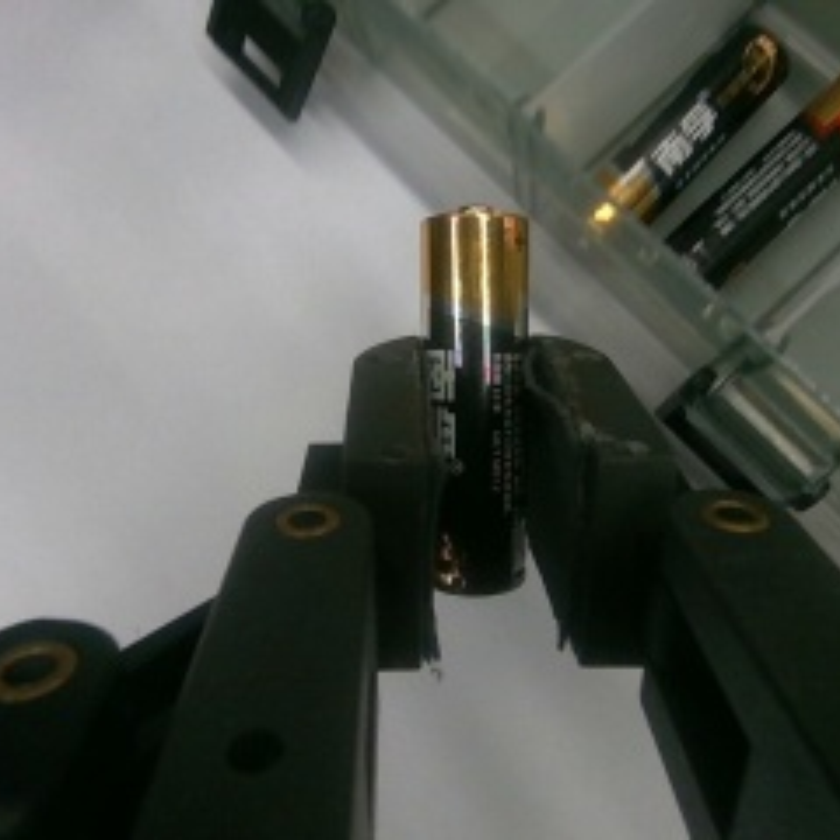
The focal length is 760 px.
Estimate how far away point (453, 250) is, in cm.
8.3
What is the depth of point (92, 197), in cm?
16.7
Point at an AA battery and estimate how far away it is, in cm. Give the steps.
Position in the image: (474, 239)
Edge pixels: (474, 208), (474, 593)
Span in pixels = 593 - 208 = 385 px
Real span ≈ 4.4 cm
Distance = focal length × real span / span in pixels = 760 × 4.4 / 385 = 8.7 cm
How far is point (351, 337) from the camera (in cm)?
15.5
